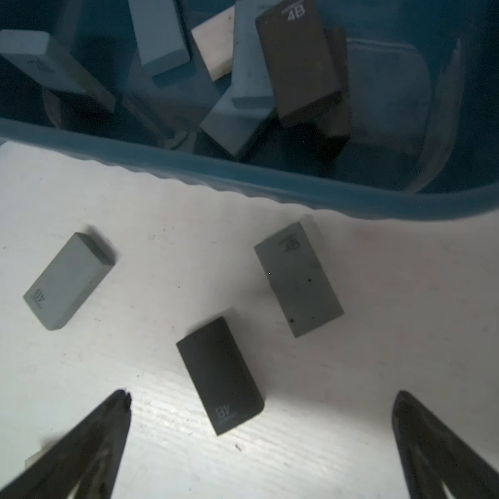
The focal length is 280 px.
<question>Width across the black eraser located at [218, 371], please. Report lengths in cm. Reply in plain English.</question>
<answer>Side to side, the width of the black eraser located at [218, 371] is about 2.6 cm.</answer>
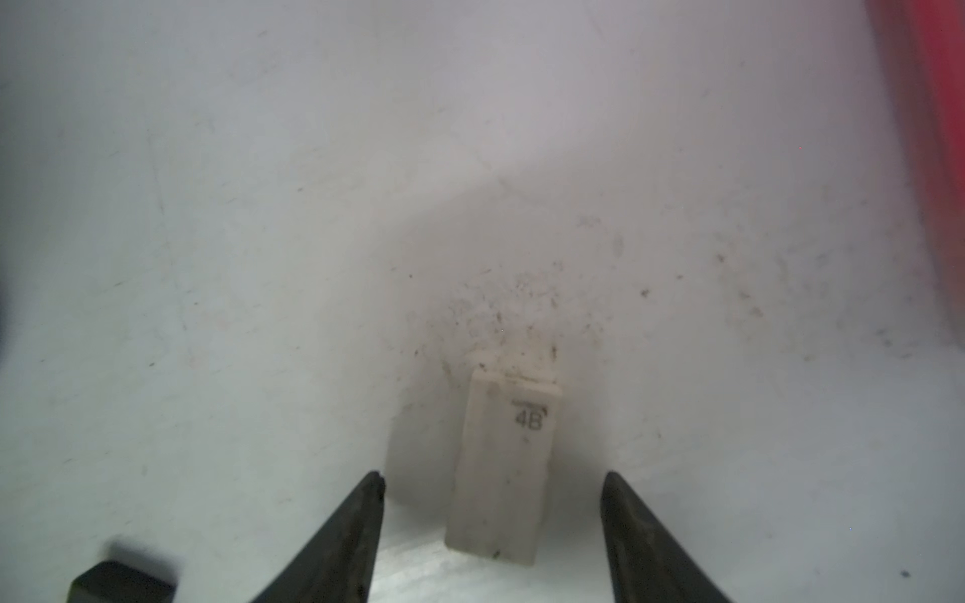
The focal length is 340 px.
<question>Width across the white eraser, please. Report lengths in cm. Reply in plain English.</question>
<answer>Side to side, the width of the white eraser is about 2.4 cm.</answer>
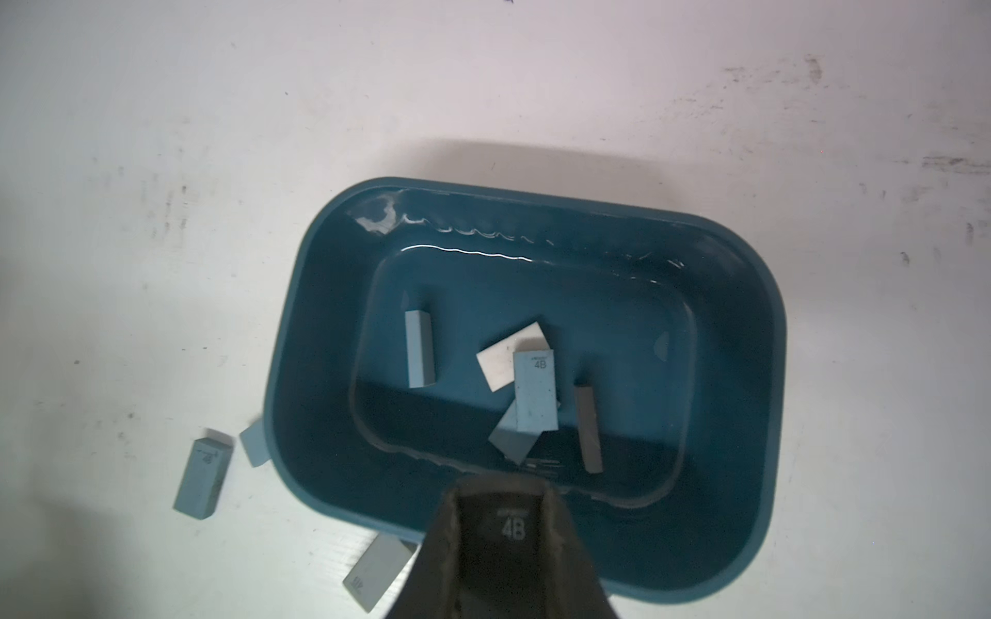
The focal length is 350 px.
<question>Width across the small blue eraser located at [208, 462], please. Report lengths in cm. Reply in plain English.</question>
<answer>Side to side, the width of the small blue eraser located at [208, 462] is about 2.6 cm.</answer>
